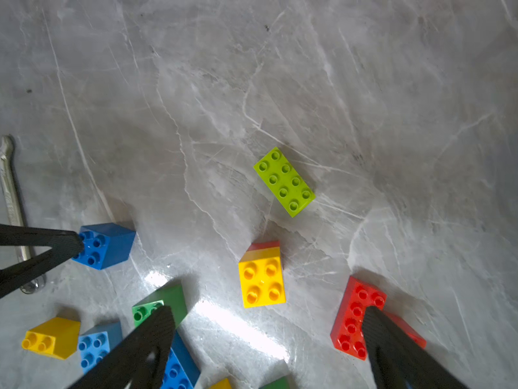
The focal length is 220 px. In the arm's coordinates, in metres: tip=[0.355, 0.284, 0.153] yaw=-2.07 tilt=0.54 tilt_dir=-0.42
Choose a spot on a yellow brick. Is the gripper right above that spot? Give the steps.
Yellow brick: pixel (260, 264)
Going straight down, the gripper lands at: (272, 275)
Gap right in the image ≈ -0.008 m
Gap up in the image ≈ 0.007 m
Image right, in the arm's axes = (cos(yaw), sin(yaw)) = (cos(-2.07), sin(-2.07)) = (-0.479, -0.878)
Image up, in the arm's axes = (-sin(yaw), cos(yaw)) = (0.878, -0.479)
Move = gap right × image right + gap up × image up = -0.008 × (-0.479, -0.878) + 0.007 × (0.878, -0.479) = (0.010, 0.004) m
Target = tip + move = (0.355, 0.284) + (0.010, 0.004) = (0.365, 0.288) m
Distance to move = √(0.010² + 0.004²) = 0.011 m
Lined up (within 0.02 m)? 0.011 < 0.02, so yes
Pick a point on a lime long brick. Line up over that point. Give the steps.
Lime long brick: pixel (275, 170)
Going straight down, the gripper lands at: (272, 275)
Gap right in the image ≈ 0.002 m
Gap up in the image ≈ 0.081 m
Image right, in the arm's axes = (cos(yaw), sin(yaw)) = (cos(-2.07), sin(-2.07)) = (-0.479, -0.878)
Image up, in the arm's axes = (-sin(yaw), cos(yaw)) = (0.878, -0.479)
Move = gap right × image right + gap up × image up = 0.002 × (-0.479, -0.878) + 0.081 × (0.878, -0.479) = (0.070, -0.041) m
Target = tip + move = (0.355, 0.284) + (0.070, -0.041) = (0.425, 0.243) m
Distance to move = √(0.070² + (-0.041)²) = 0.081 m
Lined up already (within 0.02 m)? 0.081 ≥ 0.02, so no
